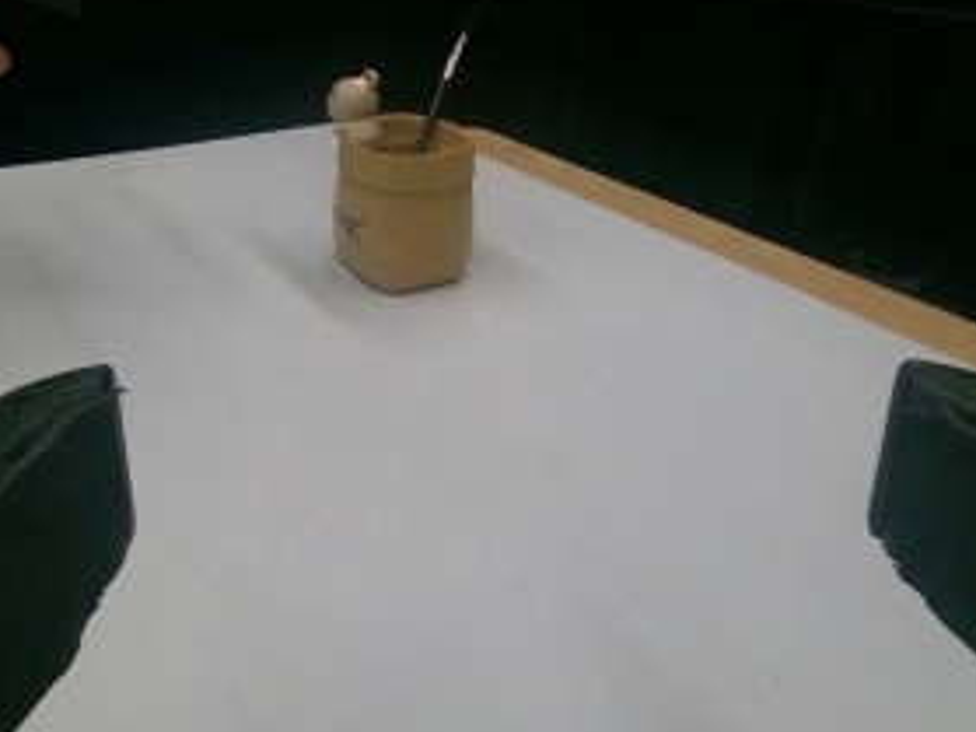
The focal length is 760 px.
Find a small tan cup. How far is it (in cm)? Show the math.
Location: (400, 208)
Edge pixels: (337, 204), (470, 204)
Apparent size = 470 - 337 = 133 px
True size ≈ 7.1 cm
Depth = focal length · true size / apparent size = 760 · 7.1 / 133 = 40.6 cm
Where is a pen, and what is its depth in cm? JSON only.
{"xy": [432, 117], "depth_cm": 41.6}
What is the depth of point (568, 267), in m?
0.454
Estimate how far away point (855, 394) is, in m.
0.351
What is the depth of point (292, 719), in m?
0.200
